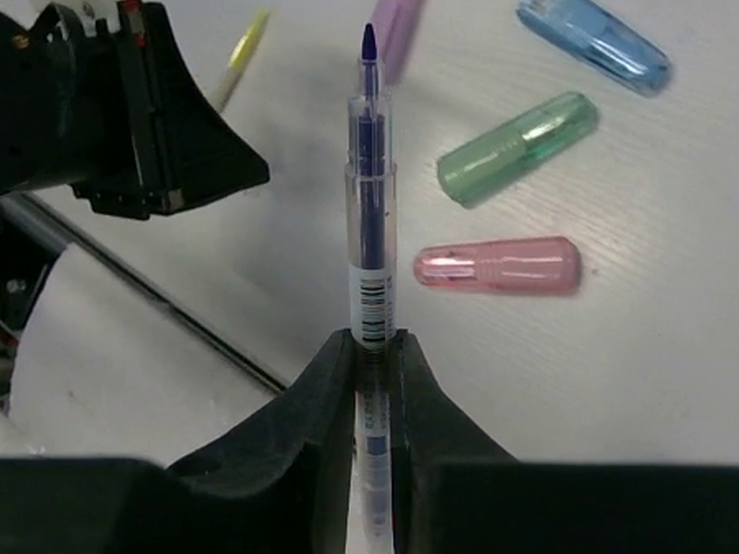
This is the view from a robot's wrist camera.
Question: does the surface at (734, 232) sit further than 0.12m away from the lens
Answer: yes

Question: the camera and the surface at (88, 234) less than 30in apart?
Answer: yes

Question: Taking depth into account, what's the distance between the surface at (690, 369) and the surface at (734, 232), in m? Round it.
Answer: 0.06m

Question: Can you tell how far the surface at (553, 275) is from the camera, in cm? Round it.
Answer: 31cm

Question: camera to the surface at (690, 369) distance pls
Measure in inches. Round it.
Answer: 11in

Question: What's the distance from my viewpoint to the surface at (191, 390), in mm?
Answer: 416mm

